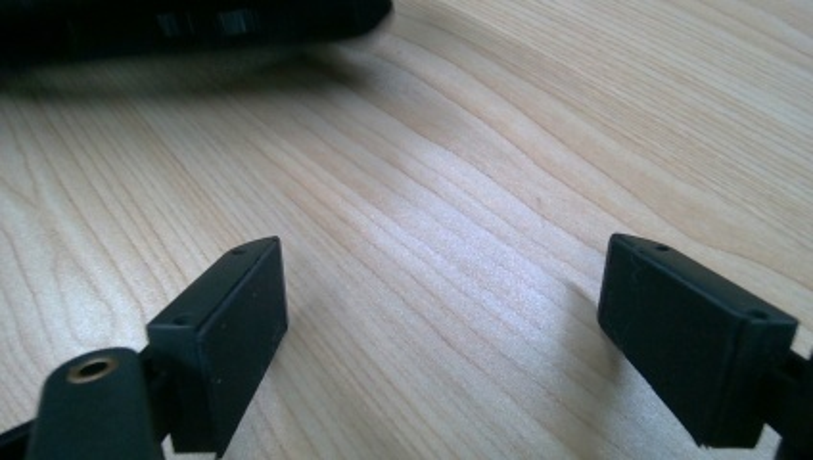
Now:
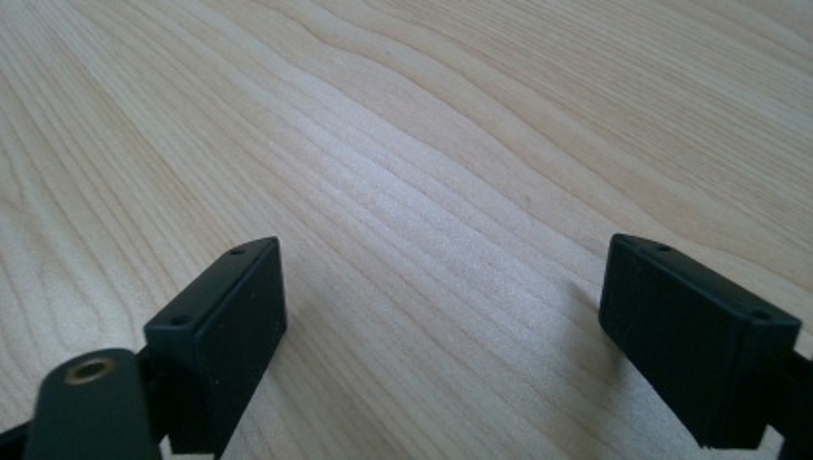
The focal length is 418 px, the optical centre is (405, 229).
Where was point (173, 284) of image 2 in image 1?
[185, 281]
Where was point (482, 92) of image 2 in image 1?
[493, 93]
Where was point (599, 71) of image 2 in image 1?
[610, 73]
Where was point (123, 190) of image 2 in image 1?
[136, 187]
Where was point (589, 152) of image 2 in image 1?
[600, 154]
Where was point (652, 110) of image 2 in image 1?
[664, 112]
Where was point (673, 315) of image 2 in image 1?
on the gripper
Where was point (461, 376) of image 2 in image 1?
[471, 376]
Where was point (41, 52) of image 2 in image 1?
hidden
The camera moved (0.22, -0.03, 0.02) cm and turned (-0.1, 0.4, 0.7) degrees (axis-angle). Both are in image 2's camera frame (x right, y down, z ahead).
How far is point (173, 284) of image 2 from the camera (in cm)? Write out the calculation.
Same point in image 1: (185, 281)
Lens distortion: small
Corrected for the turn = (185, 281) rotated by (0.1, -0.4, -0.7) degrees = (182, 283)
Parallax in x = 182 - 173 = 9 px, too small to triangulate
Estimated depth: about 10.8 cm
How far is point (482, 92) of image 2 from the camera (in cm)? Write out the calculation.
Same point in image 1: (493, 93)
Lens distortion: small
Corrected for the turn = (493, 93) rotated by (0.1, -0.4, -0.7) degrees = (488, 91)
Parallax in x = 488 - 482 = 6 px, too small to triangulate
Estimated depth: about 14.0 cm
